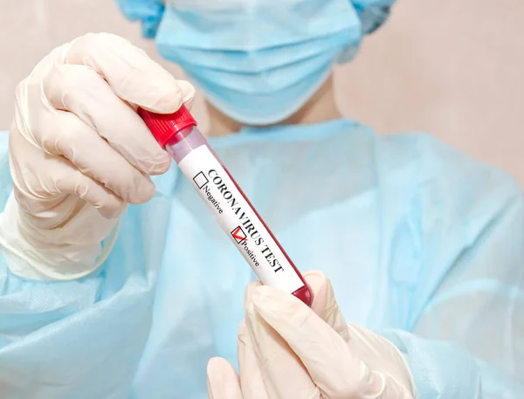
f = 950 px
Give me the longest visible dimension of the test tube near (225,200).
[A] 7 inches
[B] 4 inches
[B]

Quick one: depth of the red tube cap near (167,124)?
[A] 25 inches
[B] 15 inches
[B]

Verify: width of the test tube near (225,200) > 1 inch?
[A] Yes
[B] No
[B]

